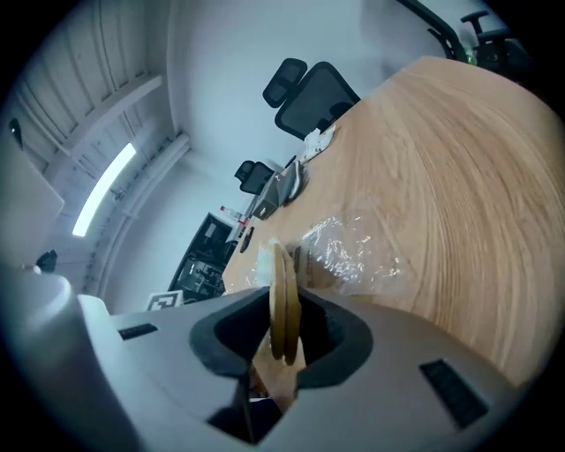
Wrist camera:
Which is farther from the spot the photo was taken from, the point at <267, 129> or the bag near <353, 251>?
The point at <267, 129>
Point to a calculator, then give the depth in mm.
Not in the image
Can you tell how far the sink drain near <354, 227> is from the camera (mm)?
Not in this picture
